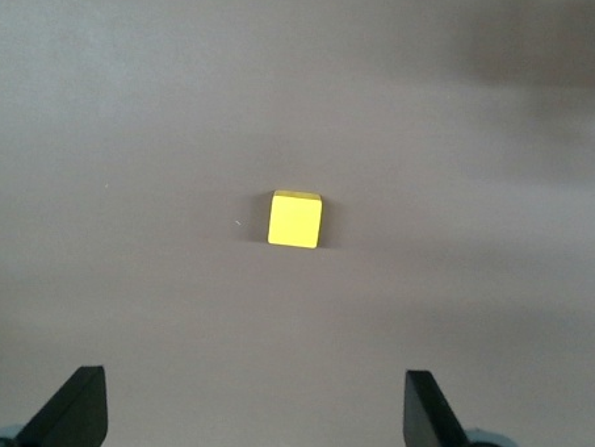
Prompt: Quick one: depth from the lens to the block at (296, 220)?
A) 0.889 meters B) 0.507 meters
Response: B)

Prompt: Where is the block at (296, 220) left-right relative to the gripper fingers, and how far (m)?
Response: right: 0.017 meters

